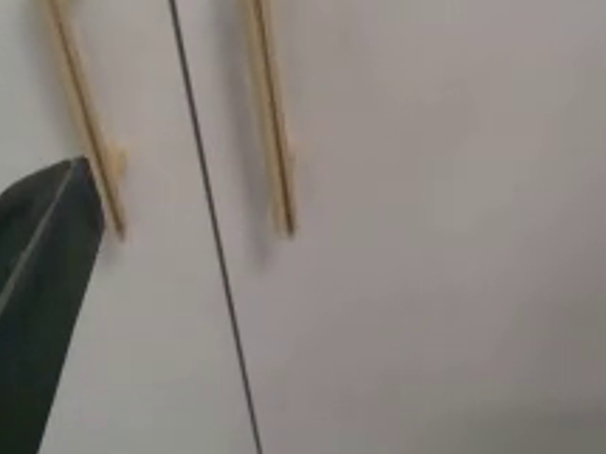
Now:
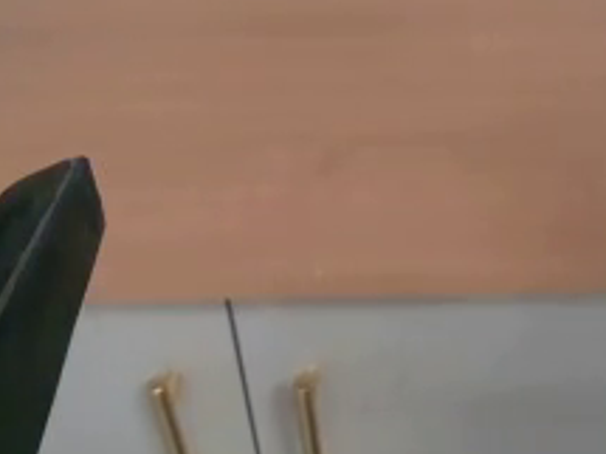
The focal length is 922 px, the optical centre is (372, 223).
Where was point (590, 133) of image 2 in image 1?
out of view
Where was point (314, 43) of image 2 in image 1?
out of view
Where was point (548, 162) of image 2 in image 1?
out of view
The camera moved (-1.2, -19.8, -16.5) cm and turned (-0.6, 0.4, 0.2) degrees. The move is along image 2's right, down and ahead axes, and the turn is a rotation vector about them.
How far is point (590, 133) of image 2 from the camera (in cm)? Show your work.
Same point in image 1: out of view, so can't triangulate
Estimated depth ≈ 53.0 cm
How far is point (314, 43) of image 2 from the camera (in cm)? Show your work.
Same point in image 1: out of view, so can't triangulate
Estimated depth ≈ 61.9 cm
